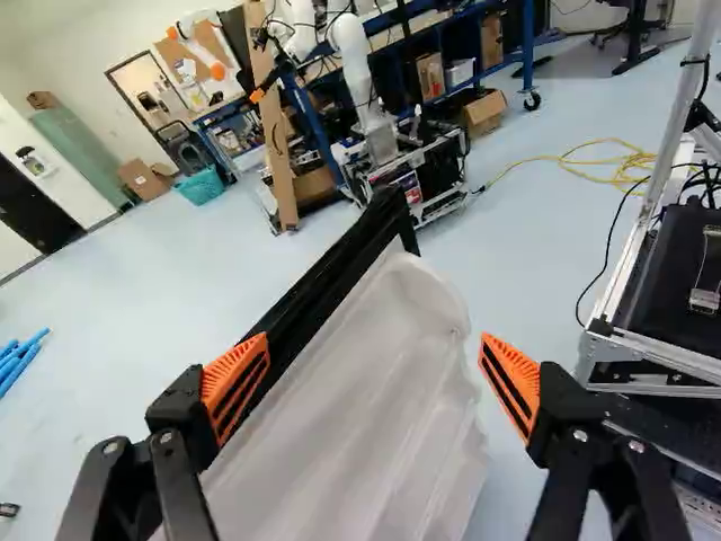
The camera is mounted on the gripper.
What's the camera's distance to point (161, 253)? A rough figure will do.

About 112 inches.

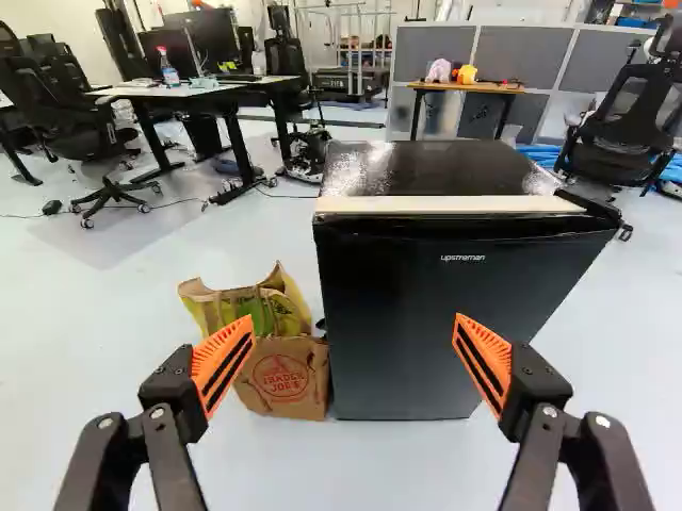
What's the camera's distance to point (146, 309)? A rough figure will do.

About 49 inches.

